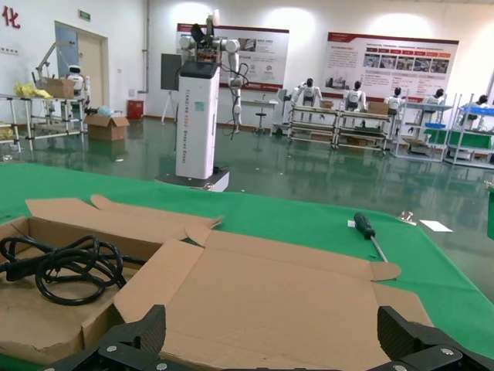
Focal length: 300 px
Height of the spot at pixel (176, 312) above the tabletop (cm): 5.3
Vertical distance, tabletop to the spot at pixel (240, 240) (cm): 5.9
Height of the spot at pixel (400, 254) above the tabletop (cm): 0.0
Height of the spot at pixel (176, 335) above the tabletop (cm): 5.1
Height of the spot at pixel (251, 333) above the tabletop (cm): 5.1
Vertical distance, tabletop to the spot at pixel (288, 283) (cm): 5.2
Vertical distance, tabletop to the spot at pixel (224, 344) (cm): 5.1
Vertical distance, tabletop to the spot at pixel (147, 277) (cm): 6.8
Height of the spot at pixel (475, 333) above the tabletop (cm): 0.0
